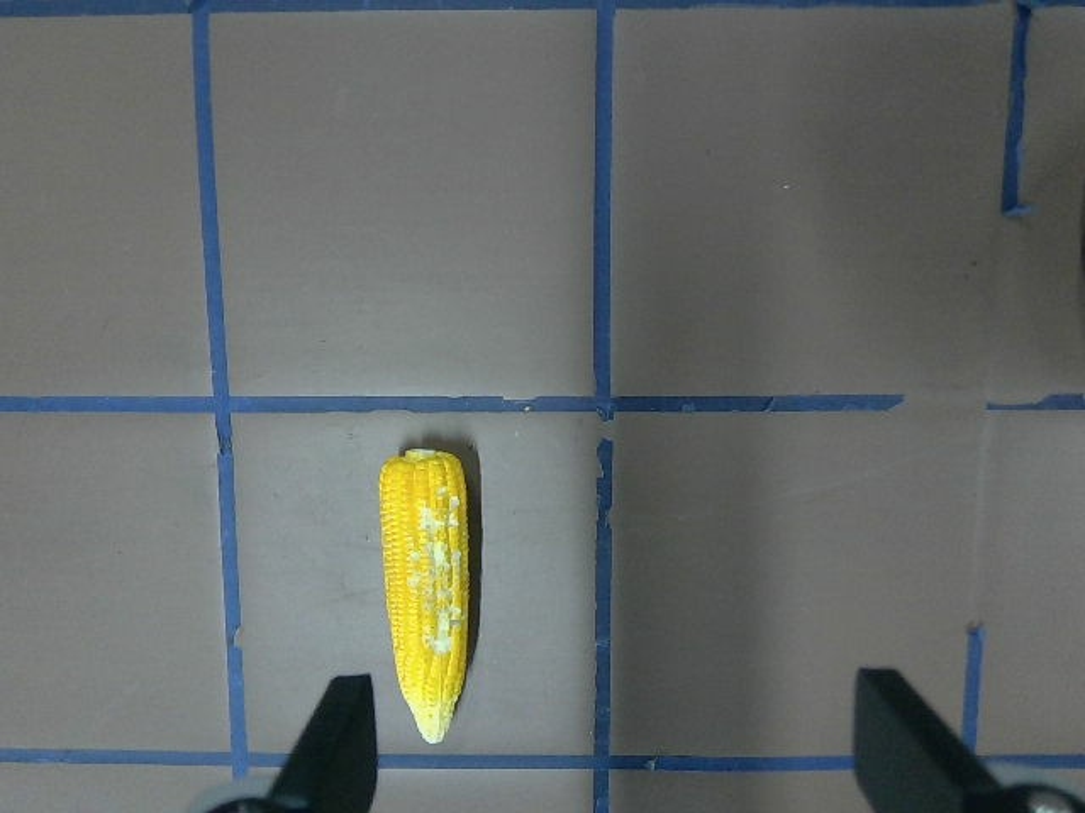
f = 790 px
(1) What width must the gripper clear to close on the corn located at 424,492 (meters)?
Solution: approximately 0.048 m
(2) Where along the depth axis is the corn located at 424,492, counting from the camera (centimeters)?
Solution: approximately 45.1 cm
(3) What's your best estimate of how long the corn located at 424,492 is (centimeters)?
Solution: approximately 18.3 cm
